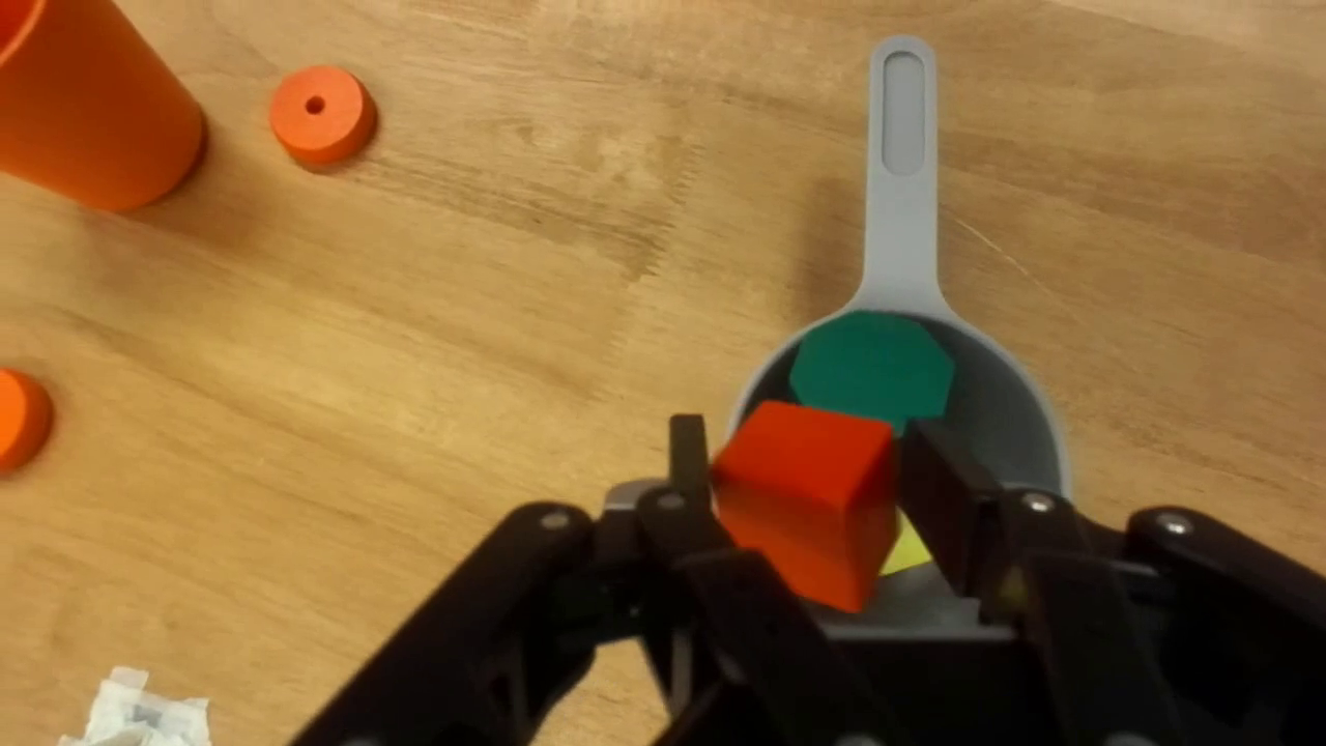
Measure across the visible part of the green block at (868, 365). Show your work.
Real span ≈ 3.7 cm
Edge pixels: (800, 344), (948, 391)
Apparent span = √((948 − 800)² + (391 − 344)²) = 155 px
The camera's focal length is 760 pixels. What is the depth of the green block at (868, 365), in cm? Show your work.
Depth = focal length × real span ÷ apparent span = 760 × 3.7 ÷ 155 = 18.1 cm
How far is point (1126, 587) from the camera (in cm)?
10.8
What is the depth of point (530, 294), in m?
0.269
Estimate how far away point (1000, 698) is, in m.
0.086
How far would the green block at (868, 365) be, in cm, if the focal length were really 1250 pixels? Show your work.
Depth = focal length × real span ÷ apparent span = 1250 × 3.7 ÷ 155 = 29.8 cm
